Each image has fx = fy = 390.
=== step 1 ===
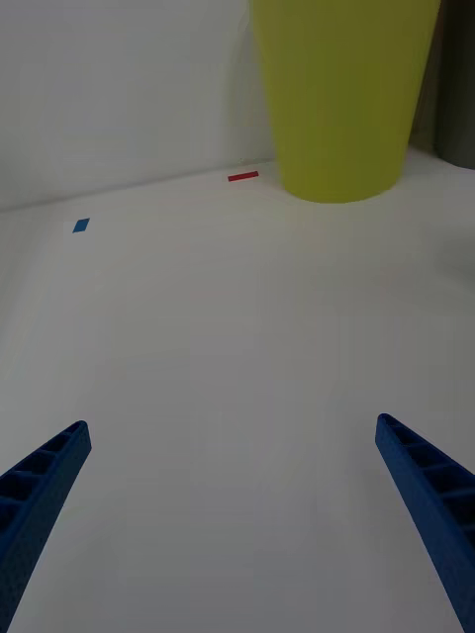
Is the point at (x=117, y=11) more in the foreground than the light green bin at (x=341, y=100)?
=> nope
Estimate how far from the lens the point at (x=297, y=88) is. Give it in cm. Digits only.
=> 40
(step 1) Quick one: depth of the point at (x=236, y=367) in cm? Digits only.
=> 32
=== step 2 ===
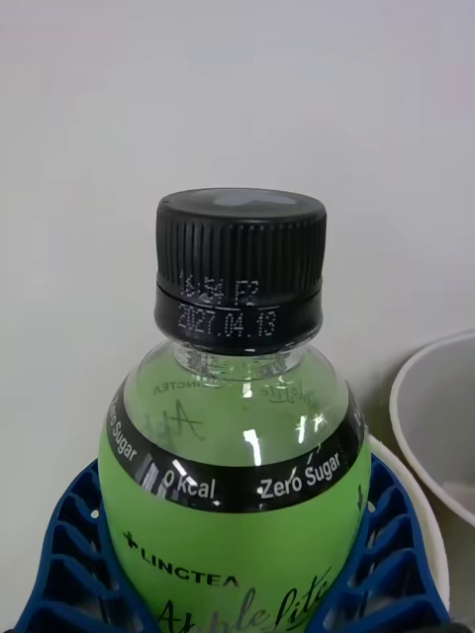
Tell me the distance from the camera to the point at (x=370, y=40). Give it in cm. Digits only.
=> 27
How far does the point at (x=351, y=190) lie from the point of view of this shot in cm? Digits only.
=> 30
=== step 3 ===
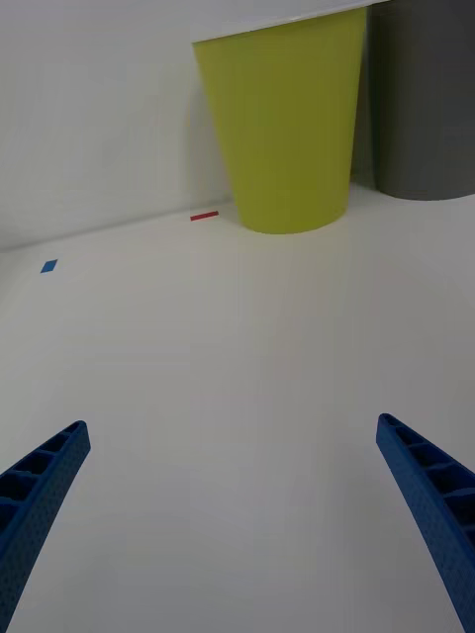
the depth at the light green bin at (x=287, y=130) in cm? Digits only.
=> 44
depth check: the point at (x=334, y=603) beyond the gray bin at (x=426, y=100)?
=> nope
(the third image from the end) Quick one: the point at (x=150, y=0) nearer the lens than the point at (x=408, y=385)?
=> nope
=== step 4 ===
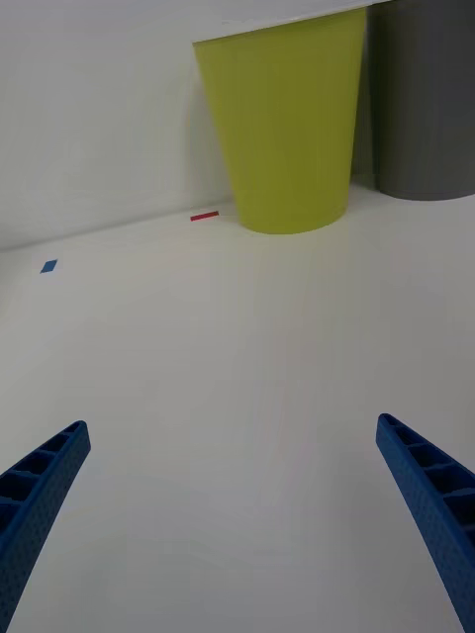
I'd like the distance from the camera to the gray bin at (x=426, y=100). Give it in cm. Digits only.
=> 46
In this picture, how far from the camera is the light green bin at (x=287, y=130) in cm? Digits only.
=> 44
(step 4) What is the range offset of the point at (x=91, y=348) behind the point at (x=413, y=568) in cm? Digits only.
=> 20
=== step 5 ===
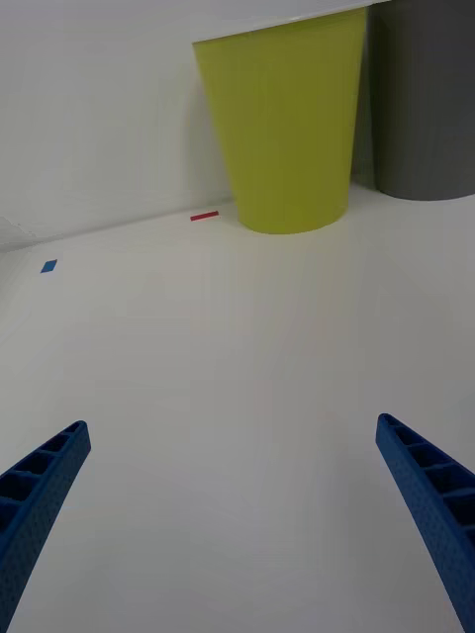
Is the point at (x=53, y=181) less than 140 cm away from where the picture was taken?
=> yep
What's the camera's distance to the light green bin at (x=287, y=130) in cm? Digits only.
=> 44
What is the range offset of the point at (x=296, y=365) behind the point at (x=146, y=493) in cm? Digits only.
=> 7
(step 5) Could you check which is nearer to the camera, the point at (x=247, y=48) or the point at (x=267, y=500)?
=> point at (x=267, y=500)
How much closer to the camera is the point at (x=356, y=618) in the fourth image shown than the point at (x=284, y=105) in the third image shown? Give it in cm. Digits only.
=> 23
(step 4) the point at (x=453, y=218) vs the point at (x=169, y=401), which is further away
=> point at (x=453, y=218)
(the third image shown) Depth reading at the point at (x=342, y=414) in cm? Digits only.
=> 28
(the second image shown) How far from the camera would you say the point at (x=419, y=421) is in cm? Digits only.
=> 38
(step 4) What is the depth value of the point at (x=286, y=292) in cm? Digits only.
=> 41
